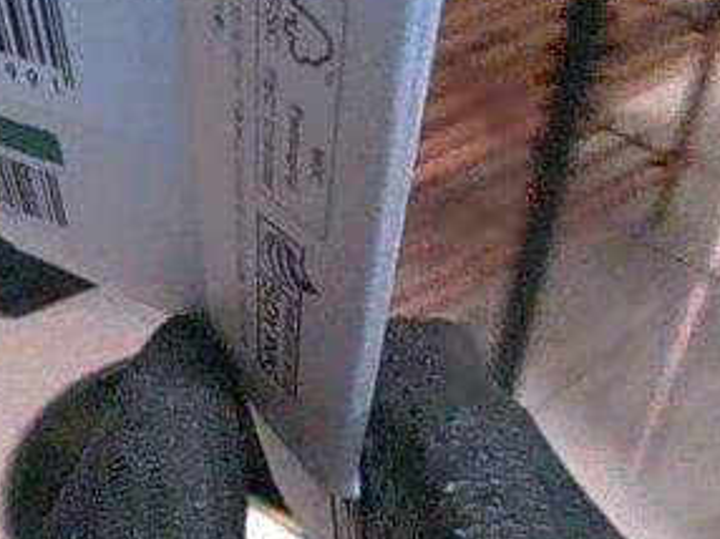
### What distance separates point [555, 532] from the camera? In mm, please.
66

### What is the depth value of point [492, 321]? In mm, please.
1116

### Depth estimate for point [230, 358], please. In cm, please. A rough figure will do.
9

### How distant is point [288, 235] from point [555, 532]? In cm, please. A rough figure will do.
3

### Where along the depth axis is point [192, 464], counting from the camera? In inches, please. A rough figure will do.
3

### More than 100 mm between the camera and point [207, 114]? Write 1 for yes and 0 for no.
0

